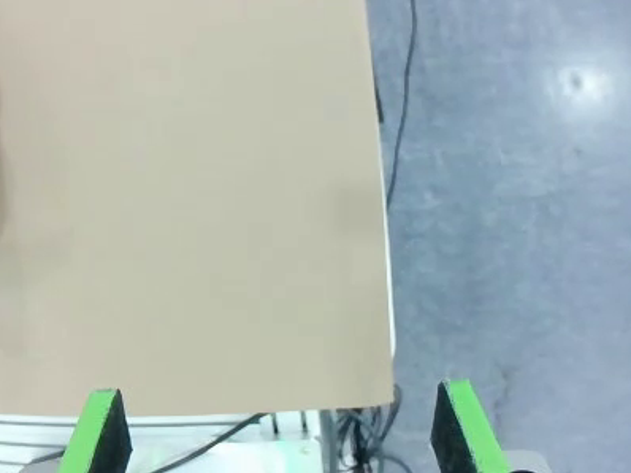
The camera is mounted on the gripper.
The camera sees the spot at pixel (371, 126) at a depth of 35.8 cm.
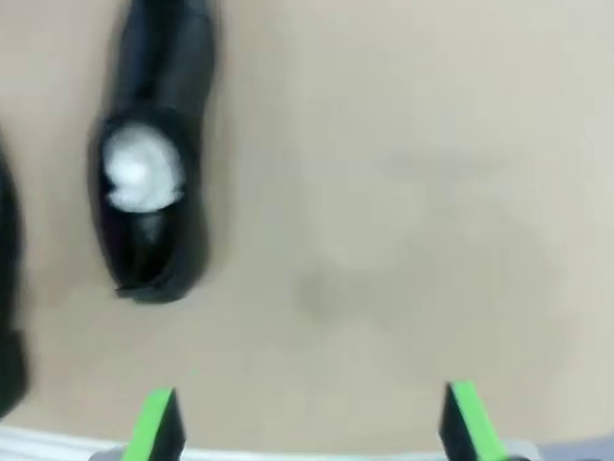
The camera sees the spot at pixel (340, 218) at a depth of 37.7 cm.
